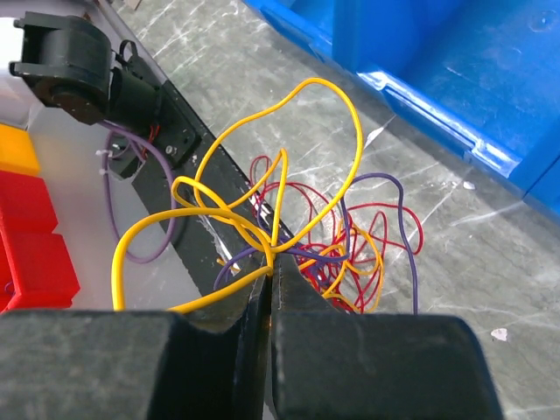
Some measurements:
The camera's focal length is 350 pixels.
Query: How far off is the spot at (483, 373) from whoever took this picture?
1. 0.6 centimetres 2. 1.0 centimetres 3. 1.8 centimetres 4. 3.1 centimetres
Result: 4.
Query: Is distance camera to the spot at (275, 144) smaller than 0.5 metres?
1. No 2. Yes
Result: 2.
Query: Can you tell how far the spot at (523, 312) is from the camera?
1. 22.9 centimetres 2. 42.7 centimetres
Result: 1.
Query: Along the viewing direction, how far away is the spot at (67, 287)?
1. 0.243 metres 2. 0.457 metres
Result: 2.
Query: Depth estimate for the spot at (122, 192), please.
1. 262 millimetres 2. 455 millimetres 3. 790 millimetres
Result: 2.
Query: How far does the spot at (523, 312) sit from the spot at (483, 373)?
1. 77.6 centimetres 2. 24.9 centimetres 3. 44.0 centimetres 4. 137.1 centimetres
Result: 2.
